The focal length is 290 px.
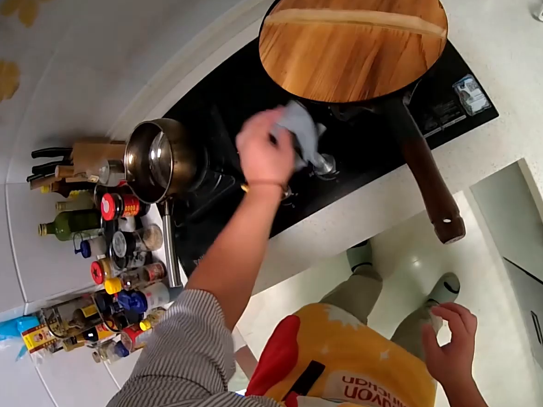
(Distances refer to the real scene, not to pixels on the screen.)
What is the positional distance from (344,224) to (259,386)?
38.8cm

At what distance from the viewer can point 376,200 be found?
0.499 meters

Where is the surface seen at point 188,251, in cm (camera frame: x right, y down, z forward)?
(-22.8, 12.1, 74.8)

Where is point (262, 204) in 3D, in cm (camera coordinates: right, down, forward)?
(-1.4, 0.2, 43.5)

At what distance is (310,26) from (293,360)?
64.7 centimetres

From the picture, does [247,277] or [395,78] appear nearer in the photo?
[395,78]

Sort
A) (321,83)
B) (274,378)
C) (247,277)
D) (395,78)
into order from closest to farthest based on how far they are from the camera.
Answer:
1. (395,78)
2. (321,83)
3. (247,277)
4. (274,378)

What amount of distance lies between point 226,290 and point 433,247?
1.101 meters

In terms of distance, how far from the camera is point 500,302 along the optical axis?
1003 mm

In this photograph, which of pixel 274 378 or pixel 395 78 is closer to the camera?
pixel 395 78

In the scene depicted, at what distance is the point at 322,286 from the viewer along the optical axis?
53.47 inches

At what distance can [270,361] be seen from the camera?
581 millimetres

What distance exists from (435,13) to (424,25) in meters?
0.047

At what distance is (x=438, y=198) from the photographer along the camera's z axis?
26.6 cm

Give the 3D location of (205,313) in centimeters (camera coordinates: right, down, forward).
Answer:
(-9.1, 13.8, 34.9)

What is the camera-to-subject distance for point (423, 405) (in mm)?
455

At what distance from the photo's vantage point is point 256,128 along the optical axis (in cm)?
46.1

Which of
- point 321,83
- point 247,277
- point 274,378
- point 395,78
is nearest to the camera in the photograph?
point 395,78

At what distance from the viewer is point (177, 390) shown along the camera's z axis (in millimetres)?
233

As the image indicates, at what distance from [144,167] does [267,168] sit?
33.4cm

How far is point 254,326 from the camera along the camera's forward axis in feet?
5.198

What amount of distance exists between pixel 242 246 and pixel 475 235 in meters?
1.224
